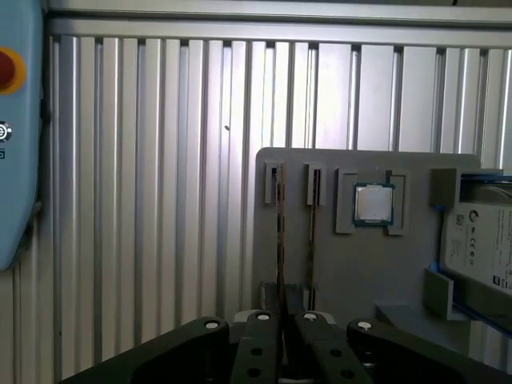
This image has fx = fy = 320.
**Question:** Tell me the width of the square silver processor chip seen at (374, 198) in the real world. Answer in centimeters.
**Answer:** about 3.4 centimeters

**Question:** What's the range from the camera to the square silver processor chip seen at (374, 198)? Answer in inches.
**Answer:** about 10.9 inches

